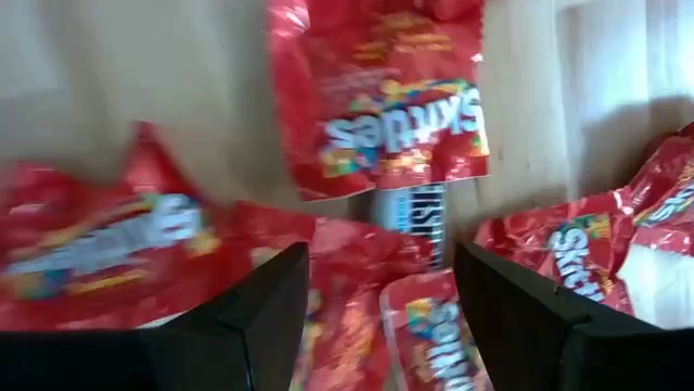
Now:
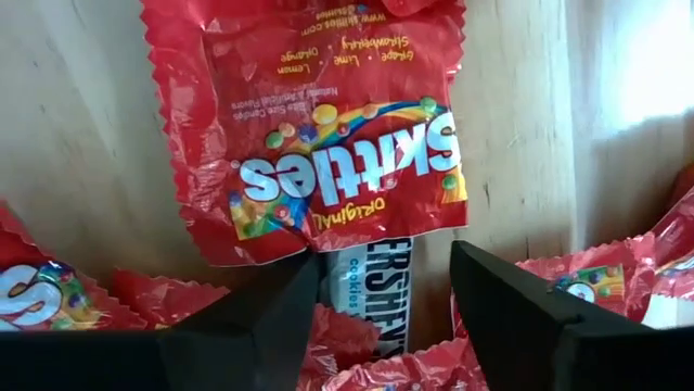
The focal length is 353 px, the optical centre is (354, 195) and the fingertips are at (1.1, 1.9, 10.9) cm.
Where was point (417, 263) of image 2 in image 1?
[450, 205]
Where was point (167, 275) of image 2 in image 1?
[274, 207]
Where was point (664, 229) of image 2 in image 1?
[638, 184]
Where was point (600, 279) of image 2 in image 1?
[591, 224]
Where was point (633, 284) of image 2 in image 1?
[617, 229]
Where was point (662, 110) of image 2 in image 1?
[631, 95]
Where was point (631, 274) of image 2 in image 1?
[615, 220]
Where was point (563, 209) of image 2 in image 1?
[558, 166]
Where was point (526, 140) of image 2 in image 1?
[529, 113]
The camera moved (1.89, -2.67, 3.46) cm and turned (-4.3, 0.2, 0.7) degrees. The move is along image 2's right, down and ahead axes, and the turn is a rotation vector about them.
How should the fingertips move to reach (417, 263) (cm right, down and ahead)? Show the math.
In image 1: (450, 205)
Lens distortion: small
Without the rotation = (450, 205) rotated by (4.3, -0.2, -0.7) degrees = (449, 177)
Shift in y = 177 - 263 = -86 px
Pixels from centre = 177 - 195 = -18 px
Depth = (focal length * move down - pixels from centre * move ahead) / shift = (353 * (-2.67) - (-18) * 3.46) / (-86) = (-942.51 - (-62.28)) / (-86) = -880.23 / (-86) = 10.2 cm
Right of the camera = (x - centre x) * depth / focal length = (417 - 354) * 10.2 / 353 = 1.8 cm
Down from the camera = (y - centre y) * depth / focal length = (263 - 195) * 10.2 / 353 = 2.0 cm
Offset = (right, down, depth) - fingertips = (1.8, 2.0, 10.2) - (1.1, 1.9, 10.9) = (0.7, 0.1, -0.7) cm
Would the fingertips close on that exact spot? yes
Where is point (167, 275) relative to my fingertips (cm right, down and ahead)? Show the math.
In image 1: (274, 207)
Lens distortion: small
Without the rotation = (274, 207) rotated by (4.3, -0.2, -0.7) degrees = (273, 181)
Shift in x = 273 - 167 = 106 px
Pixels from centre = 273 - 354 = -81 px
Depth = (focal length * move right - pixels from centre * move ahead) / shift = (353 * 1.89 - (-81) * 3.46) / 106 = (667.17 - (-280.26)) / 106 = 947.43 / 106 = 8.9 cm
Right of the camera = (x - centre x) * depth / focal length = (167 - 354) * 8.9 / 353 = -4.7 cm
Down from the camera = (y - centre y) * depth / focal length = (275 - 195) * 8.9 / 353 = 2.0 cm
Offset = (right, down, depth) - fingertips = (-4.7, 2.0, 8.9) - (1.1, 1.9, 10.9) = (-5.8, 0.1, -2.0) cm
Would the fingertips close on that exact spot? no
